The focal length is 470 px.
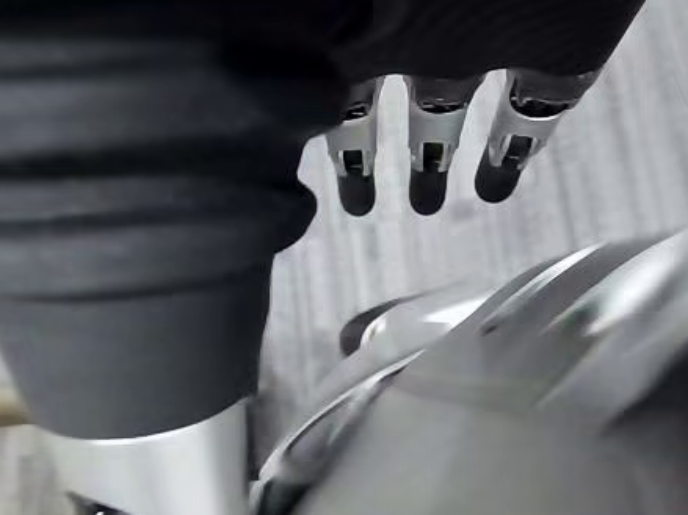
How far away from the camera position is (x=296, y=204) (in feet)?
0.22

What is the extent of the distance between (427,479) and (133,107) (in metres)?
0.10

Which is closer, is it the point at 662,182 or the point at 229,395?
the point at 229,395

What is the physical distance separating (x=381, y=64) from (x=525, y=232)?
52.0 centimetres

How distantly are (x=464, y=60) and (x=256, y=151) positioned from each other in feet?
0.16

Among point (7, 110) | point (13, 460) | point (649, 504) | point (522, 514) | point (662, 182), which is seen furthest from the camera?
point (13, 460)

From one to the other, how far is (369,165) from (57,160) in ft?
0.40

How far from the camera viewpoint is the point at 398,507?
0.11 meters

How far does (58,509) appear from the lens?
64.0 centimetres

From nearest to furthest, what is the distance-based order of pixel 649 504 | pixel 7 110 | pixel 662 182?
pixel 7 110 < pixel 649 504 < pixel 662 182

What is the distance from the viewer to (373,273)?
0.60m

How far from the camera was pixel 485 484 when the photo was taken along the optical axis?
10.6 cm

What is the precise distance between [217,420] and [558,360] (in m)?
0.10

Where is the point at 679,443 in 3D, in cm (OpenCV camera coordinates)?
(10.9, 6.1, 14.5)

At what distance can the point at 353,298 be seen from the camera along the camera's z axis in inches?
23.57

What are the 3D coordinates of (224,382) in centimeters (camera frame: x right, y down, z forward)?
(-1.7, 1.8, 6.6)

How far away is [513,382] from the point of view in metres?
0.13

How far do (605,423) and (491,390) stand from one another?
61 millimetres

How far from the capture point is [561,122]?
0.57 m

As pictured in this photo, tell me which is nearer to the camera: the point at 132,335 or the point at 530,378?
the point at 132,335

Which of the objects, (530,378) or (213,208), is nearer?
(213,208)

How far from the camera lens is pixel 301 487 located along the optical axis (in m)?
0.12

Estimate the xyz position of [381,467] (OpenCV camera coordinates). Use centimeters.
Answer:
(1.0, 5.5, 11.8)
